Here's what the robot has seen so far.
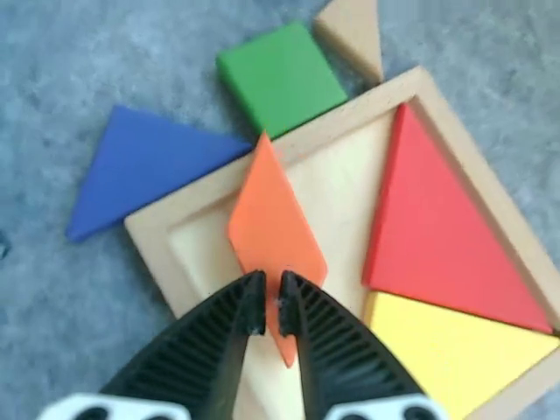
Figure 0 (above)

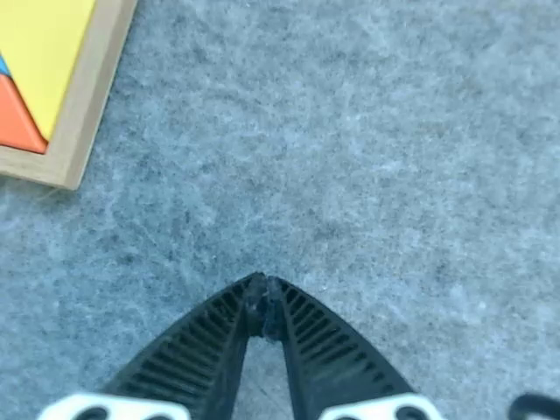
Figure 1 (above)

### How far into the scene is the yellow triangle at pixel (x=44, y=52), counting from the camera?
14.3 centimeters.

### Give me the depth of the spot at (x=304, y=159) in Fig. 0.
11.9 centimeters.

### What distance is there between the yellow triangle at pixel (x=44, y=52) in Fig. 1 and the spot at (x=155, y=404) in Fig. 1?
13.2 centimeters.

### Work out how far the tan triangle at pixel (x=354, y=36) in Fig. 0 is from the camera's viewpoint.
12.7 centimeters.

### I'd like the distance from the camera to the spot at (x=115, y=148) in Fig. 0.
10.7 centimeters.

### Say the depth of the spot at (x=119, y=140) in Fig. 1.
14.7 centimeters.

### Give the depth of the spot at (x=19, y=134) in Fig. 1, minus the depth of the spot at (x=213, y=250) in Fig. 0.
2.5 centimeters.

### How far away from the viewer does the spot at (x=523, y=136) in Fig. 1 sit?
14.0 centimeters.

